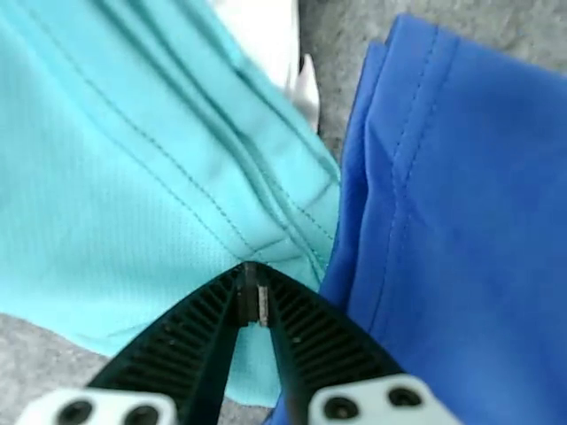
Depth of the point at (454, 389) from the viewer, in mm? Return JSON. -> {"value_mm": 128}
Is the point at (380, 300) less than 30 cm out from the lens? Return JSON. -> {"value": true}
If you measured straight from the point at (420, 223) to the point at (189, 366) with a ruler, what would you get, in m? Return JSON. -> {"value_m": 0.074}
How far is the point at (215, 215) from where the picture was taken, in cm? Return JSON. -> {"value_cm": 11.4}
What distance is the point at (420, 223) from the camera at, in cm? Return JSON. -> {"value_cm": 11.8}
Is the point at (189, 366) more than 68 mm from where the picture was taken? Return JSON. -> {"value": true}
